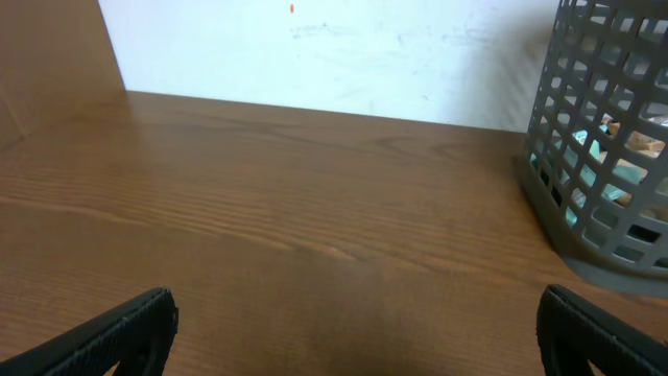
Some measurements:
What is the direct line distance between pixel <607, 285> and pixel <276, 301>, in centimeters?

Looks like 29.8 centimeters.

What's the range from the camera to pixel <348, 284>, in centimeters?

Depth: 30.1 centimeters.

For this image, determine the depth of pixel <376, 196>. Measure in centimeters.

The camera is 40.9 centimeters from pixel <376, 196>.

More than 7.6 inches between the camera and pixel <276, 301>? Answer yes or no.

Yes

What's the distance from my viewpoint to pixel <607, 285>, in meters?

That's 0.304 meters.

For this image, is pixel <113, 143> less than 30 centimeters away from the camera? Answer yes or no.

No

